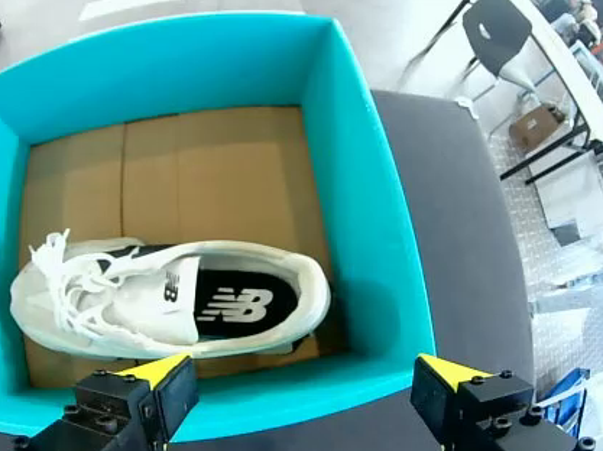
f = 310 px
Comparing the white sneaker located at [169, 298] and the surface at [90, 171], the more distant object is the surface at [90, 171].
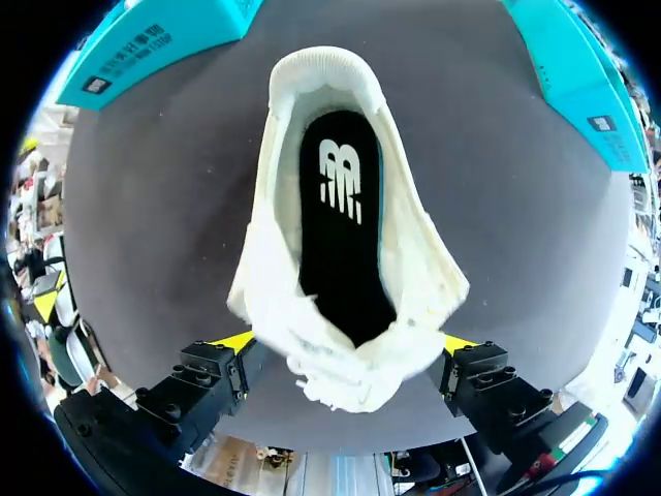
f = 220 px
Comparing the surface at [485, 297] and the surface at [258, 413], the more distant object is the surface at [258, 413].
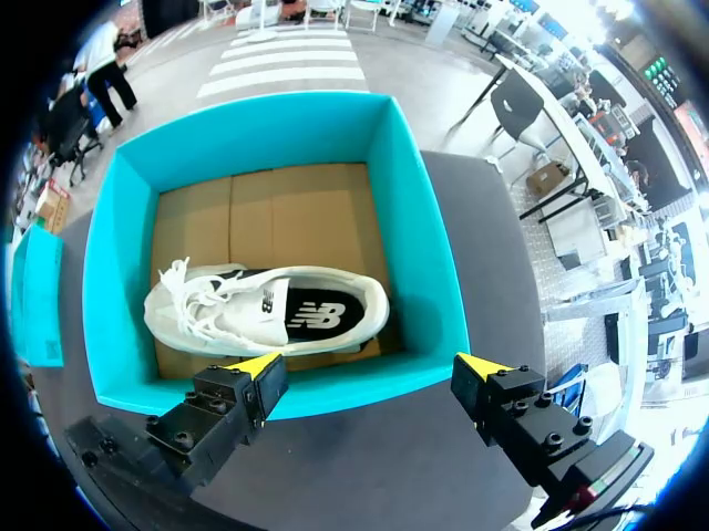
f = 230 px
Comparing the surface at [271, 104] and the surface at [226, 349], the more distant object is the surface at [271, 104].
